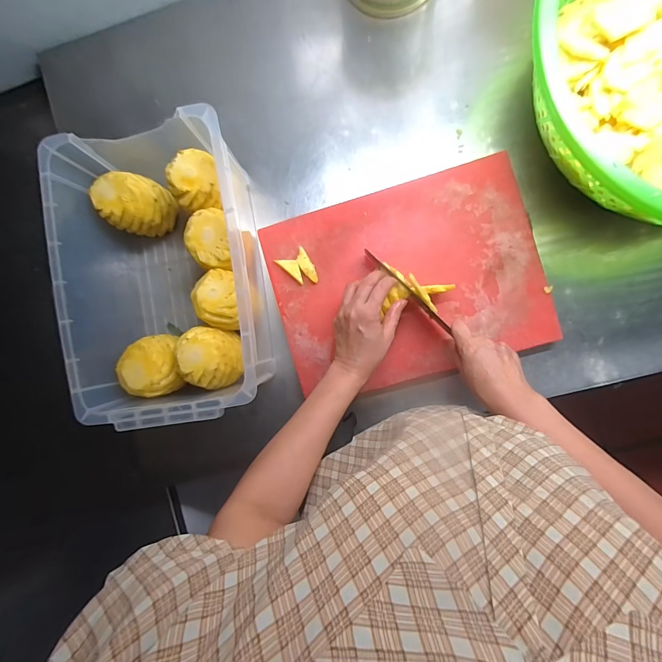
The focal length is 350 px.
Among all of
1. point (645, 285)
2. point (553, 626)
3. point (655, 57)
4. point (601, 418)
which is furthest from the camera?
point (601, 418)

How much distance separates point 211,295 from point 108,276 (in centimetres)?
19.6

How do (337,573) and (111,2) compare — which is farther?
(111,2)

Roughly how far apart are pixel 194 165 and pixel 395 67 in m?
0.359

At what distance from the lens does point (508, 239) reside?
0.530 metres

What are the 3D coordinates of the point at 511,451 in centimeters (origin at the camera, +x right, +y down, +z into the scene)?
(14.9, 10.0, 29.0)

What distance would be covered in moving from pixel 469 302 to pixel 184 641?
1.630ft

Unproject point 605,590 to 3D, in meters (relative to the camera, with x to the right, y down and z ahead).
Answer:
(0.144, 0.136, 0.184)

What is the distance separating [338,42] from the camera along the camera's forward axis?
0.574m

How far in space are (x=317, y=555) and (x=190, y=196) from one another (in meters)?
0.464

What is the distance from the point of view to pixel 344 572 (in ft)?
0.644

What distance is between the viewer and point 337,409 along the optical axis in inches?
18.00

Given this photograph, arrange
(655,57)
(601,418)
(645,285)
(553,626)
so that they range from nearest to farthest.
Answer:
(553,626) < (655,57) < (645,285) < (601,418)

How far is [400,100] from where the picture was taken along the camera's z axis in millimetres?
565

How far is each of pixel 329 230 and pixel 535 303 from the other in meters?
0.331

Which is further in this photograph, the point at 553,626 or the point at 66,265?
the point at 66,265

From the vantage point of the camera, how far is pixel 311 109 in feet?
1.909

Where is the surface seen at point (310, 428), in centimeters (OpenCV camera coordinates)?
(-2.6, 12.2, 43.6)

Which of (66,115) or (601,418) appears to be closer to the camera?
(66,115)

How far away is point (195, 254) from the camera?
487 mm

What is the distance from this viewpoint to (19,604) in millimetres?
905

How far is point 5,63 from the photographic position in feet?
2.059

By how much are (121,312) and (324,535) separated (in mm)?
501
